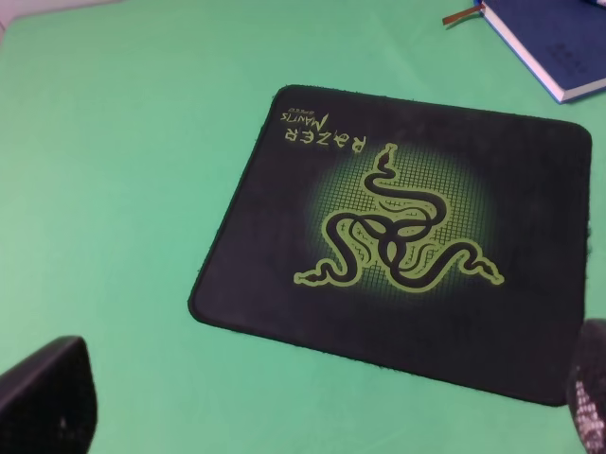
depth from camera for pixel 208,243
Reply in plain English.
0.454 m.
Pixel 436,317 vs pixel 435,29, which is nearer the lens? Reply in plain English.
Pixel 436,317.
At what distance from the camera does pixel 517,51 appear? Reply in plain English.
The camera is 0.547 m from pixel 517,51.
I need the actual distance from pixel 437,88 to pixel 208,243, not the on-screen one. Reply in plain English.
Estimated: 0.253 m.
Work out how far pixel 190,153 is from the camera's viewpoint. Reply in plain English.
Looks like 0.504 m.
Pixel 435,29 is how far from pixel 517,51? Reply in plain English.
Roughly 0.081 m in a straight line.
